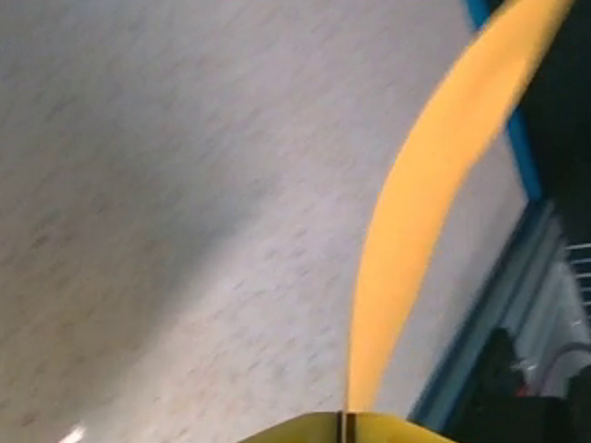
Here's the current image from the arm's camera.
Q: Compute the depth of the spot at pixel (268, 196) in camera coordinates.
1: 202 millimetres
2: 384 millimetres
3: 1391 millimetres
4: 731 millimetres
A: 2
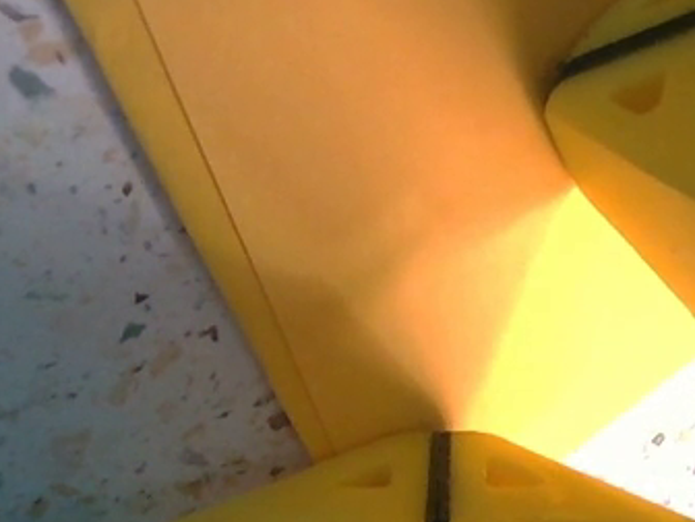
Q: Compute the depth of the spot at pixel (511, 40) in camera coordinates.
1: 167 millimetres
2: 35 millimetres
3: 77 millimetres
4: 16 millimetres
A: 3
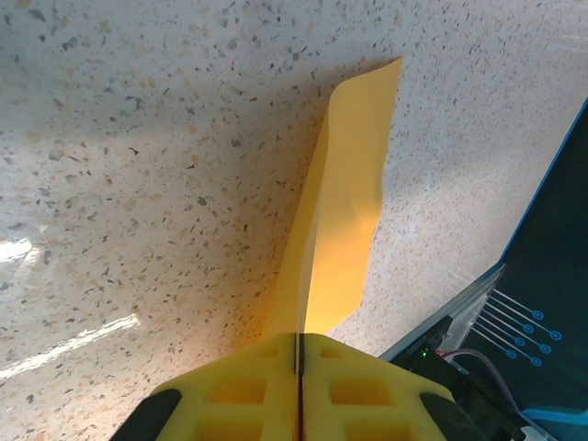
Q: Compute the depth of the spot at pixel (317, 213) in camera coordinates.
1: 186 millimetres
2: 370 millimetres
A: 1
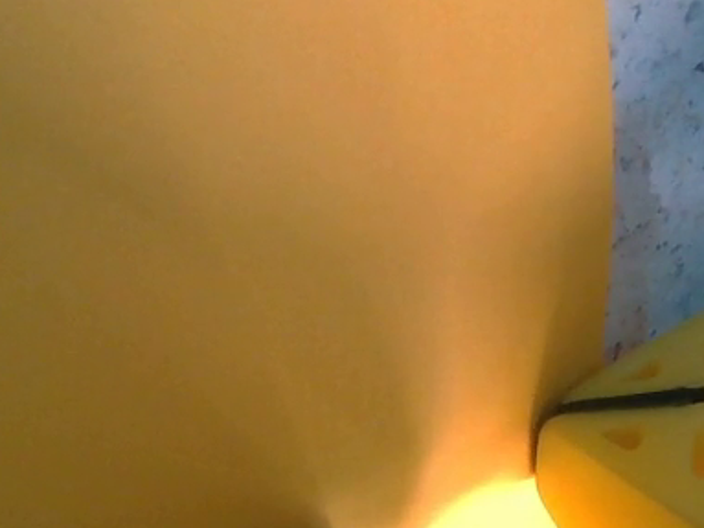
Q: Compute the depth of the spot at pixel (421, 355) in camera coordinates.
1: 171 millimetres
2: 87 millimetres
A: 2
